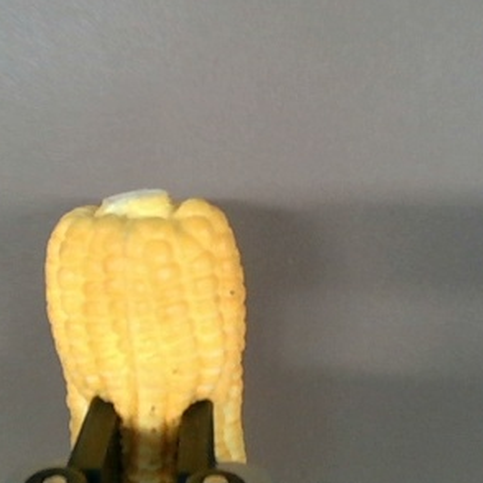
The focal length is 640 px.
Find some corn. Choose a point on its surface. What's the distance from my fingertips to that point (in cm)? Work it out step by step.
Where the fingertips would meet: pixel (154, 439), depth: about 16.4 cm
Corn: pixel (147, 294), depth: about 15.0 cm
Forward = object depth - fingertip depth = 15.0 - 16.4 = -1.4 cm
Right of the fingertips: about -0.1 cm
Down from the fingertips: about -3.9 cm
Distance = sqrt(forward^2 + right^2 + down^2) = sqrt((-1.4)^2 + (-0.1)^2 + (-3.9)^2) = 4.1 cm
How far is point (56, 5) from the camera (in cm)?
18.6
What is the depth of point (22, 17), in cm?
18.7
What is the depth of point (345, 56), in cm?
18.3
